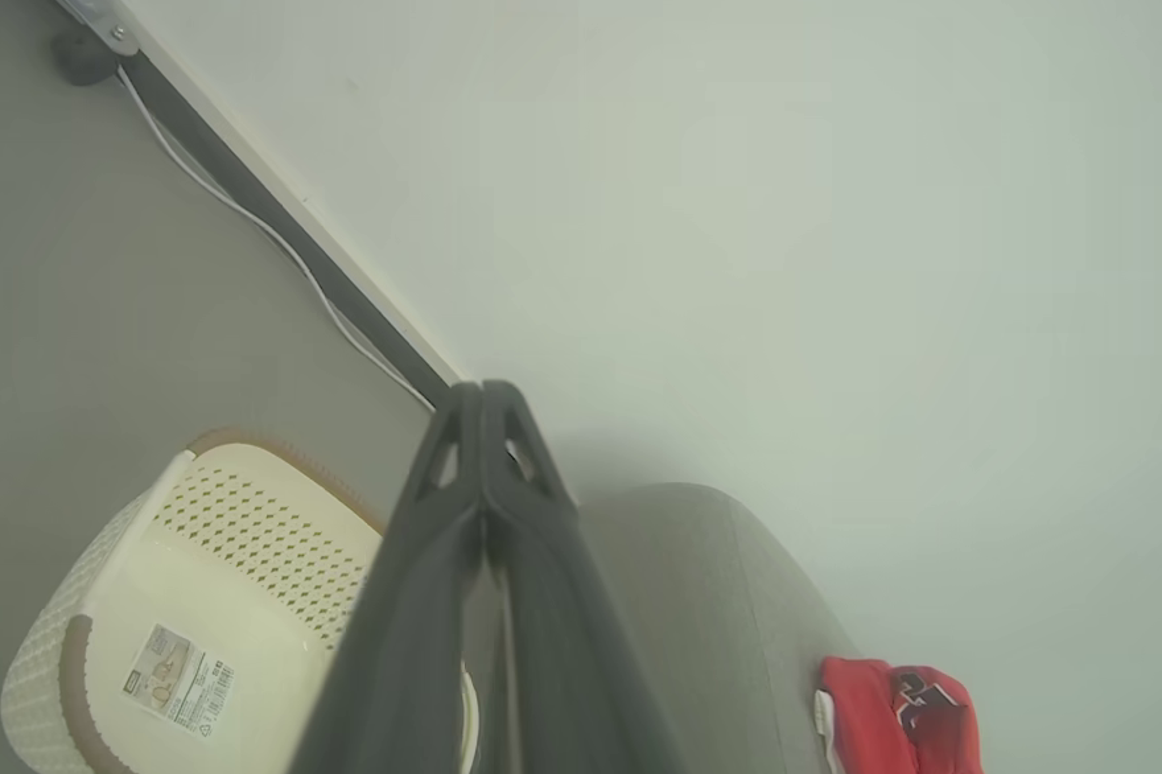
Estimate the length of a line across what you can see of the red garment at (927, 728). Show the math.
Real size ≈ 11.6 cm
Endpoints: (836, 728), (977, 728)
Size in the image = 977 - 836 = 141 px
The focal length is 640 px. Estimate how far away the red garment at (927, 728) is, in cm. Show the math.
Depth = focal length · real size / size in the image = 640 · 11.6 / 141 = 52.7 cm
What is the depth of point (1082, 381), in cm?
78.1
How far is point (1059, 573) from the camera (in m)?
0.982
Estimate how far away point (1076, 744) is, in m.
1.283
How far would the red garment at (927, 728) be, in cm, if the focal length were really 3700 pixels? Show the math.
Depth = focal length · real size / size in the image = 3700 · 11.6 / 141 = 304.4 cm
